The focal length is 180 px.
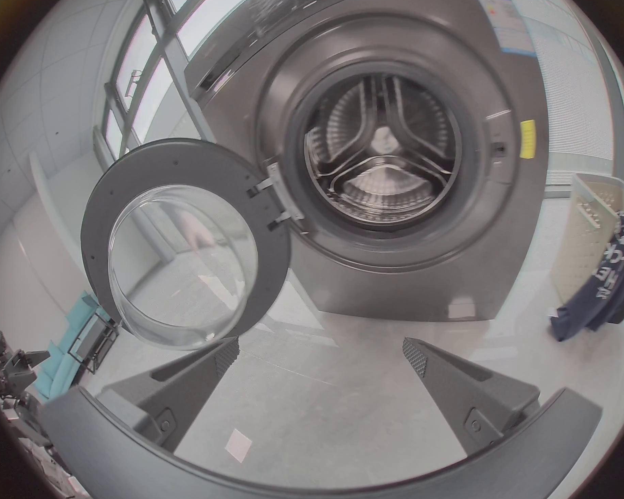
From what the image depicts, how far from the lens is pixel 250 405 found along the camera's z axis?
0.446 m

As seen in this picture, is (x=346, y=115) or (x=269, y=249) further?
(x=346, y=115)

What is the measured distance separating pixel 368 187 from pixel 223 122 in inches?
17.89

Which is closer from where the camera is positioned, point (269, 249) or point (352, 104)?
point (269, 249)

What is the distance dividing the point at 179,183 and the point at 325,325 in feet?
1.951

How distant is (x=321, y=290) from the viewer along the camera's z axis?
0.539 metres

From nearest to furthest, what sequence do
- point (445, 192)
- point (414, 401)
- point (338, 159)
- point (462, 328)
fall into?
point (445, 192), point (414, 401), point (462, 328), point (338, 159)

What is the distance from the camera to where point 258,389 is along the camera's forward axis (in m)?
0.490

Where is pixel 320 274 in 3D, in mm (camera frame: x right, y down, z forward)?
(24, 69, 487)

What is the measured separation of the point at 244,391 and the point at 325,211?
0.652 meters

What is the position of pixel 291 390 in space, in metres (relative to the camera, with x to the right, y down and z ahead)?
(-0.065, 0.436, 0.455)

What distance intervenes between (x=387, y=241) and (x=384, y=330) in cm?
32.6

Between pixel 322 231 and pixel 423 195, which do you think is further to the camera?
pixel 423 195

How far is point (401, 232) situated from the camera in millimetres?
330

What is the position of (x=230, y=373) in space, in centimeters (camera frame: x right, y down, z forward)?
(-32.6, 48.9, 57.5)

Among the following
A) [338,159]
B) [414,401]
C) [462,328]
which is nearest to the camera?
[414,401]

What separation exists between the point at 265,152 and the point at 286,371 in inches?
24.80

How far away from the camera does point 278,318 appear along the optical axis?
2.386 ft

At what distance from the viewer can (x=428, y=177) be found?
451 millimetres

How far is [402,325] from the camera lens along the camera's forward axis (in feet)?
1.589

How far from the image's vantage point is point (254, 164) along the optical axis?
1.121ft

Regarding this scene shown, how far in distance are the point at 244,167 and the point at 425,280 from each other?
1.443 feet

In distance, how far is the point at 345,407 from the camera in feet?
1.193
